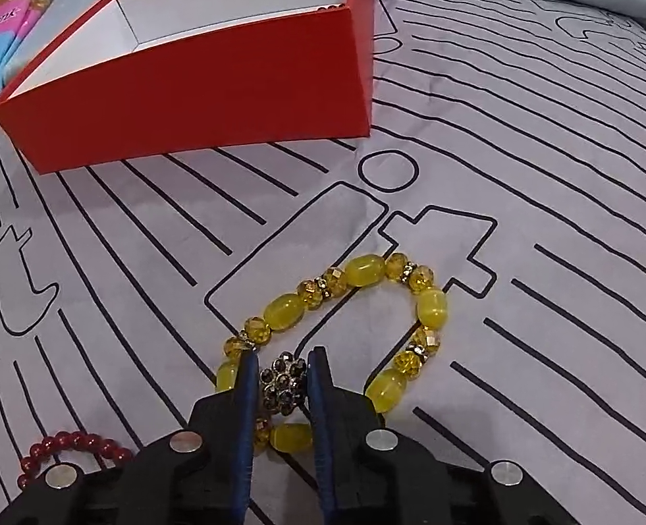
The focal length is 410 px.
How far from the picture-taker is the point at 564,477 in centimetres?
9.5

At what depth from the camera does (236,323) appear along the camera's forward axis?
0.14 meters

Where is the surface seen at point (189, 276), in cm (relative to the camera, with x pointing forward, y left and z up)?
(15.8, 5.3, -0.6)

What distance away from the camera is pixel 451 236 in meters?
0.15

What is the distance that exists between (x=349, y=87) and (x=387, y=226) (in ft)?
0.21

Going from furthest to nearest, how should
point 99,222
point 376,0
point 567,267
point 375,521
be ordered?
point 376,0
point 99,222
point 567,267
point 375,521

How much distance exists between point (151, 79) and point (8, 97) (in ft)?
0.44

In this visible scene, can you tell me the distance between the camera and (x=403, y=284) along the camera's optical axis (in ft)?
0.46

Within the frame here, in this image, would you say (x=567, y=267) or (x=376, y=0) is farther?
(x=376, y=0)

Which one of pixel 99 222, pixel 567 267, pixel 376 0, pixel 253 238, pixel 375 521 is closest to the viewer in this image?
pixel 375 521

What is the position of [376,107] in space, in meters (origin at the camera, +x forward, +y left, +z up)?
(0.197, -0.029, 0.079)

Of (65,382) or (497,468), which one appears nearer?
(497,468)

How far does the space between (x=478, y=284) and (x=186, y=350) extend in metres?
0.11

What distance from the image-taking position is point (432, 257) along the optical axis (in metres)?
0.14

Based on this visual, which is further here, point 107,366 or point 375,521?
point 107,366

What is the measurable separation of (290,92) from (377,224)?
71 mm

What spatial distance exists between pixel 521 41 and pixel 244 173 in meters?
0.20

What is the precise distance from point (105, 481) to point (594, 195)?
192 millimetres

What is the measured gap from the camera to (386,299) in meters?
0.14

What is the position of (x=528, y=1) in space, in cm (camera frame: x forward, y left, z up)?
(25.3, -17.4, 21.0)

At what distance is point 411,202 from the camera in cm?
16.0

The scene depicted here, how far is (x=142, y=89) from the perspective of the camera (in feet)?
0.56

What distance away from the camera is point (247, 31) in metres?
0.14
